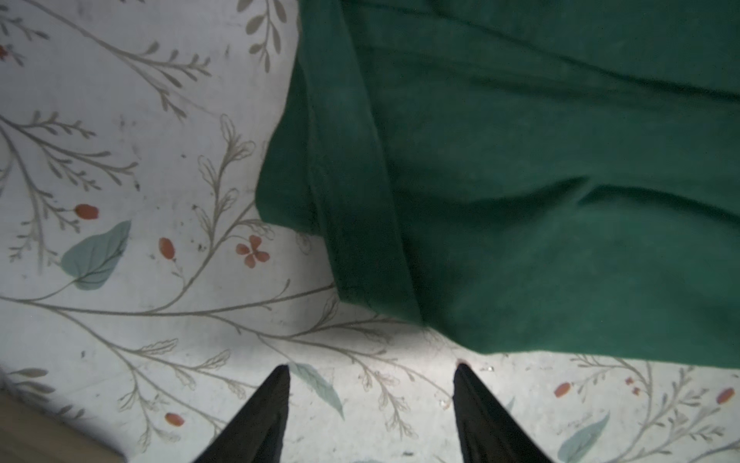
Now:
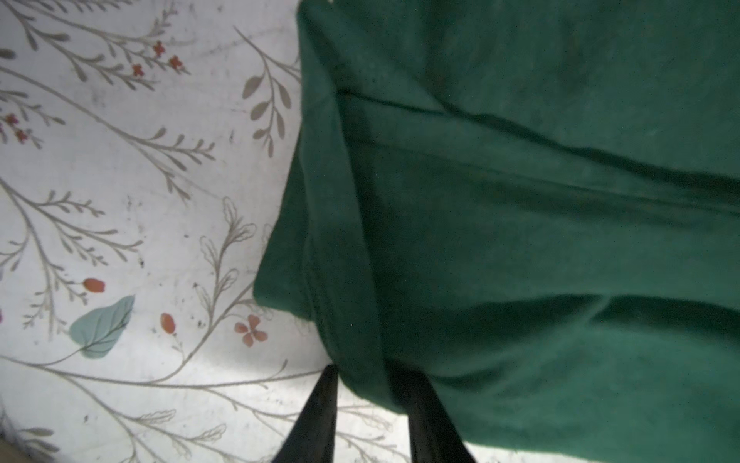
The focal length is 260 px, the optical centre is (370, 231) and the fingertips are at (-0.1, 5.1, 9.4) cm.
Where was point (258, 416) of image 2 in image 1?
[262, 338]
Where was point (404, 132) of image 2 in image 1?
[397, 31]
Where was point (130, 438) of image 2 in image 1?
[130, 372]
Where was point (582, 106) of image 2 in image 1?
[558, 14]
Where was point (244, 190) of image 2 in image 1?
[242, 106]
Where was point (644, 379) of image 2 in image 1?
[620, 262]
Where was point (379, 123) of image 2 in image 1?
[375, 24]
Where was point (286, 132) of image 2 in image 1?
[283, 47]
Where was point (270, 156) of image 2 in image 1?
[267, 71]
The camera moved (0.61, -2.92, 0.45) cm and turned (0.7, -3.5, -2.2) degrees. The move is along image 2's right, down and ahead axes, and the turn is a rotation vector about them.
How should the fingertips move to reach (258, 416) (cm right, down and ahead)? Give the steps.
In image 1: (262, 338)
Lens distortion: small
With the camera's turn undone = (262, 338) rotated by (-0.7, 3.5, 2.2) degrees = (276, 335)
Parallax in y = 335 − 416 = -81 px
Pixels from centre = 335 − 231 = 104 px
Depth = (focal length × move down − pixels from centre × move ahead) ÷ parallax = (260 × (-2.92) − 104 × 0.45) ÷ (-81) = (-759.2 − 46.8) ÷ (-81) = -806 ÷ (-81) = 10.0 cm
Right of the camera ≈ -4.3 cm
Down from the camera ≈ 6.6 cm
Offset = (right, down, depth) − fingertips = (-4.3, 6.6, 10.0) − (-0.1, 5.1, 9.4) = (-4.2, 1.5, 0.6) cm
Is that point where the fingertips would close? maybe
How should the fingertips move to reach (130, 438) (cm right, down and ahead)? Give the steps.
In image 1: (130, 372)
Lens distortion: small
With the camera's turn undone = (130, 372) rotated by (-0.7, 3.5, 2.2) degrees = (152, 360)
Parallax in y = 360 − 438 = -78 px
Pixels from centre = 360 − 231 = 129 px
Depth = (focal length × move down − pixels from centre × move ahead) ÷ parallax = (260 × (-2.92) − 129 × 0.45) ÷ (-78) = (-759.2 − 58.05) ÷ (-78) = -817.25 ÷ (-78) = 10.5 cm
Right of the camera ≈ -9.8 cm
Down from the camera ≈ 7.8 cm
Offset = (right, down, depth) − fingertips = (-9.8, 7.8, 10.5) − (-0.1, 5.1, 9.4) = (-9.7, 2.7, 1.1) cm
Is that point where the fingertips would close? no
